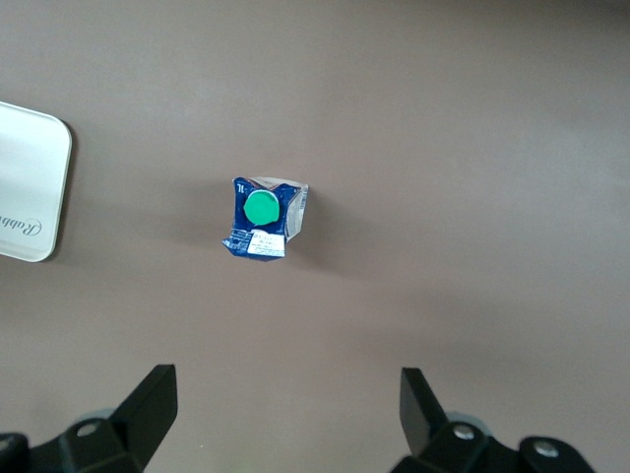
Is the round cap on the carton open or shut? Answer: Shut
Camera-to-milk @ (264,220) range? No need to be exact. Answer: 37 cm
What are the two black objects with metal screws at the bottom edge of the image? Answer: The gripper's fingers
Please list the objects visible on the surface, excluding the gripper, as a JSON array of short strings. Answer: ["blue and white carton with a green cap", "white object with rounded corners"]
